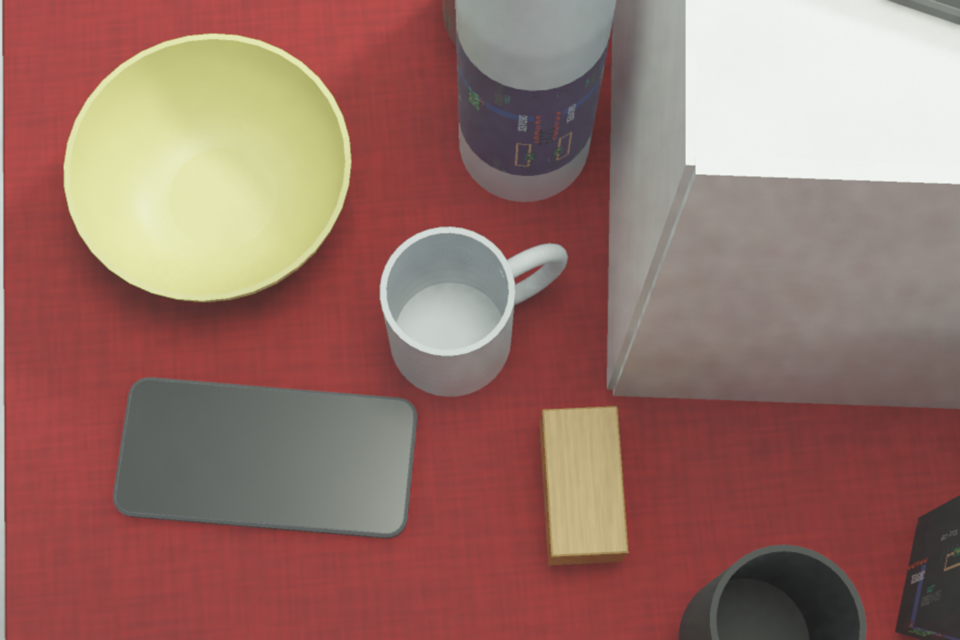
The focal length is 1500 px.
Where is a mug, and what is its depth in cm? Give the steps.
Location: (457, 306)
Edge pixels: (391, 256), (511, 330)
Apparent span = sqrt((511 - 391)^2 + (330 - 256)^2) = 141 px
True span: about 7.2 cm
Distance from the camera = focal length * true span / apparent span = 1500 * 7.2 / 141 = 76.6 cm
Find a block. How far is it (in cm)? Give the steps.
Location: (583, 486)
Edge pixels: (578, 408), (588, 562)
Apparent span = sqrt((588 - 578)^2 + (562 - 408)^2) = 154 px
True span: about 8.0 cm
Distance from the camera = focal length * true span / apparent span = 1500 * 8.0 / 154 = 77.9 cm
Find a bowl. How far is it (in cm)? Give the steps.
Location: (207, 167)
Edge pixels: (75, 123), (339, 211)
Apparent span = sqrt((339 - 75)^2 + (211 - 123)^2) = 278 px
True span: about 15.2 cm
Distance from the camera = focal length * true span / apparent span = 1500 * 15.2 / 278 = 82.0 cm
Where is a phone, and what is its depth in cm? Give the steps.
Location: (266, 457)
Edge pixels: (121, 445), (412, 469)
Apparent span = sqrt((412 - 121)^2 + (469 - 445)^2) = 292 px
True span: about 15.9 cm
Distance from the camera = focal length * true span / apparent span = 1500 * 15.9 / 292 = 81.7 cm
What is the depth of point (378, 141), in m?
0.877
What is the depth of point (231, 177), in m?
0.866
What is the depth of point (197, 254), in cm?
85.2
